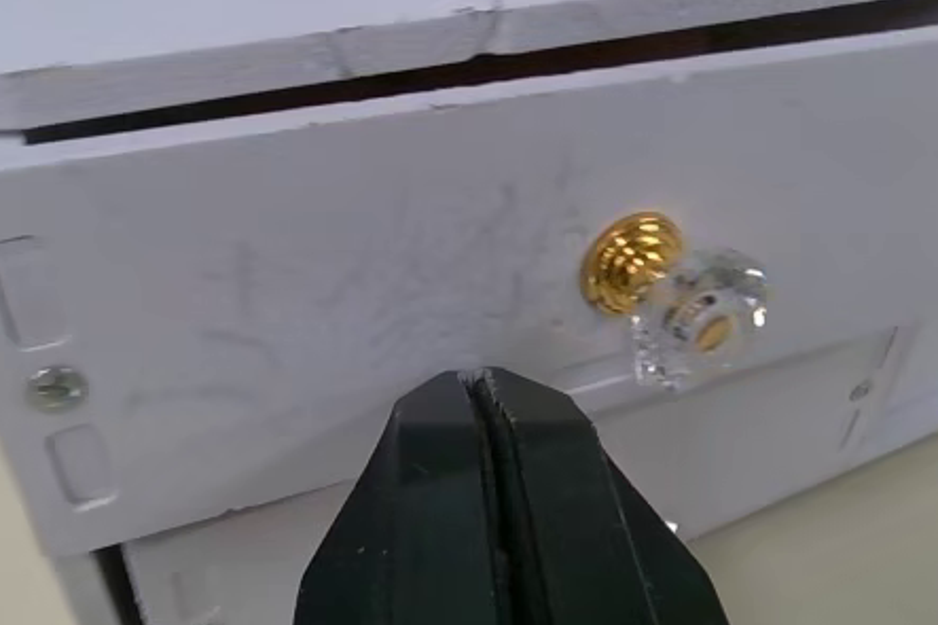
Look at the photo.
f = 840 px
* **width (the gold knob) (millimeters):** 13
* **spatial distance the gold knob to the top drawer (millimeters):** 35
